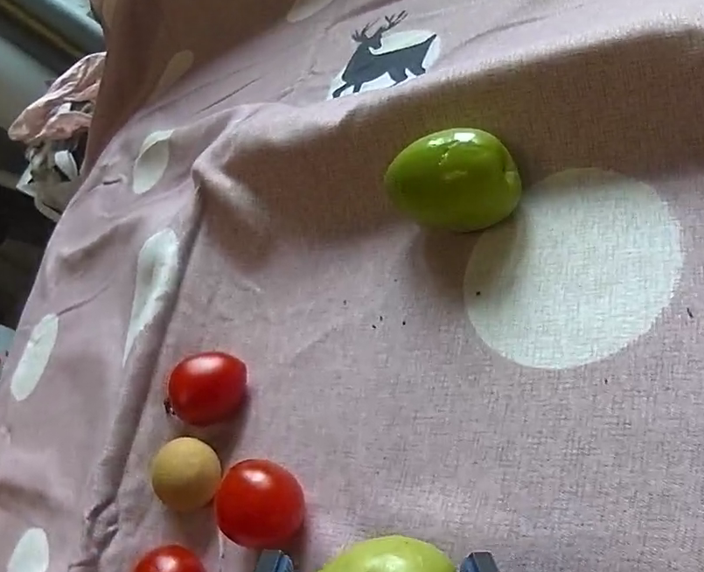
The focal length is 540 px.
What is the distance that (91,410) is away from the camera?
0.266 m

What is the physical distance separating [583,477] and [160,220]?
0.244 metres

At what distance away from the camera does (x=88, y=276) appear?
361 millimetres

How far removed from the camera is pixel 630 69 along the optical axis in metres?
0.144

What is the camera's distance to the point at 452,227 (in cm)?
17.4

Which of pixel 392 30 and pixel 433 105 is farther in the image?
pixel 392 30

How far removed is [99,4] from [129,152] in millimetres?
237

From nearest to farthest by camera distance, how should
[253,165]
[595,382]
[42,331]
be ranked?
[595,382], [253,165], [42,331]

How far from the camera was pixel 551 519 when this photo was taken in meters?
0.112

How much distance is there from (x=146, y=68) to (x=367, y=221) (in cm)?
47.3

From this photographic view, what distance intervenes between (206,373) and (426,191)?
0.100 m

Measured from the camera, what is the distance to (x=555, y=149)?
167 mm

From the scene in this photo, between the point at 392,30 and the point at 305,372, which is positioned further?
the point at 392,30

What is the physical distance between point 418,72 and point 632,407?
19.4 centimetres

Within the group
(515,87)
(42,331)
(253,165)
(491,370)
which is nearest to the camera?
(491,370)

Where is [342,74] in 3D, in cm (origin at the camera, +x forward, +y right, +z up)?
(29.3, -0.6, 12.2)

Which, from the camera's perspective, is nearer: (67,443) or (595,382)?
(595,382)

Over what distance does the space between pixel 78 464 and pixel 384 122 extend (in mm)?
229

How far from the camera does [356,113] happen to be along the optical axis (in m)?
0.199

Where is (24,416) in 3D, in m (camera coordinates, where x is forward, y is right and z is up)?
(0.331, -0.237, -0.079)

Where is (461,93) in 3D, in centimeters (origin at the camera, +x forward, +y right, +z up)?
(17.7, 3.6, 6.8)

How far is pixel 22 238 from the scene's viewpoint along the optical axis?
1.201 m

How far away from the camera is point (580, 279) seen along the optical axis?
14.4 centimetres
